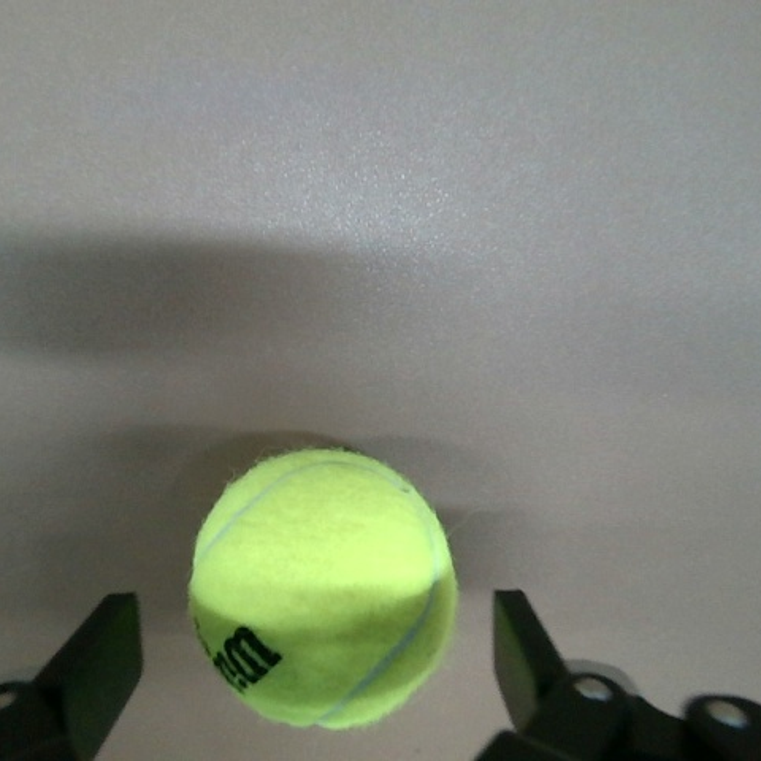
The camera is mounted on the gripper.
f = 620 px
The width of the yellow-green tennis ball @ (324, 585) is 6 centimeters.
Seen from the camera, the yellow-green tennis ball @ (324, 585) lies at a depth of 13 centimeters.
